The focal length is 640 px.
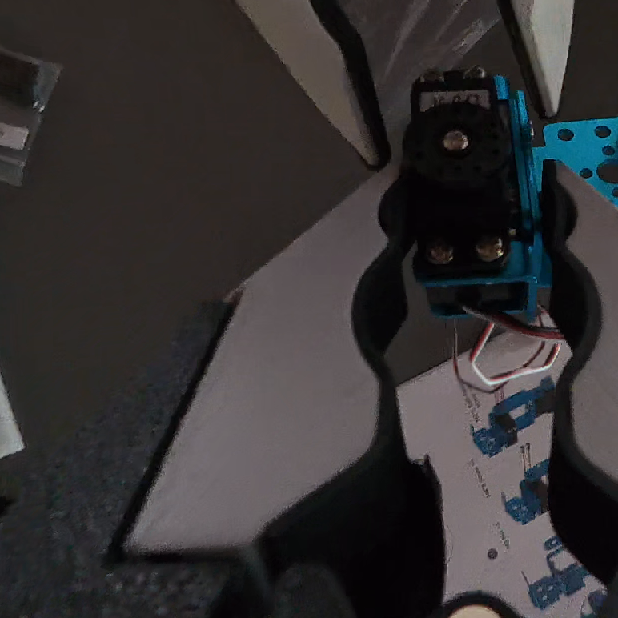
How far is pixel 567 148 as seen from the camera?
142 mm

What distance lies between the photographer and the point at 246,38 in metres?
0.341

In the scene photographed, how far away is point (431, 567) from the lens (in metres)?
0.345

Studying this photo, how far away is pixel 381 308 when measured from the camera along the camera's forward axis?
0.103m

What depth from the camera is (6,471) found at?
36.4 centimetres

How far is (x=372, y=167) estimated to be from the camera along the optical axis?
145mm

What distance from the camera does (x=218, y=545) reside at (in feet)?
0.232

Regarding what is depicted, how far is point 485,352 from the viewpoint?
0.340 metres

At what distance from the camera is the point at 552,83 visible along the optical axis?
12.3 centimetres
